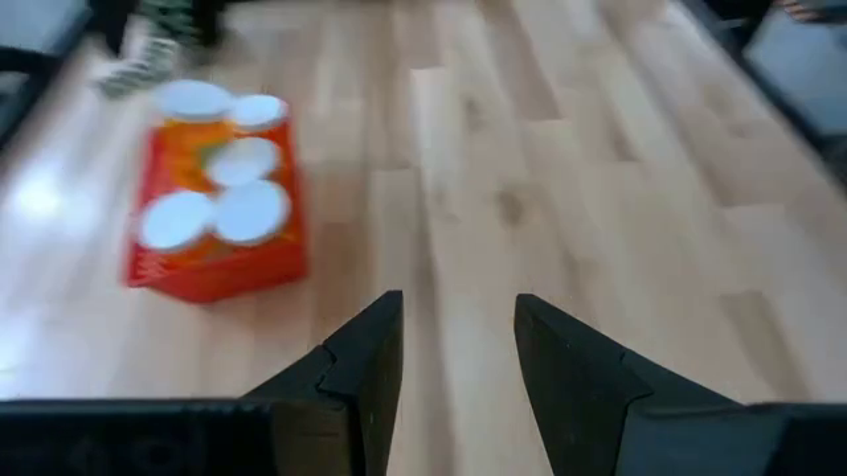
if the fingers only open to 21 mm, is the white cap near x=254, y=204 narrow enough for them?
Answer:
No.
Looking through the camera, how would the white cap near x=254, y=204 have to move, left/right, up/down and forward/back, to end up at the pill bottle near x=242, y=163? Answer in millimetres.
Answer:
left 18, up 30, forward 24
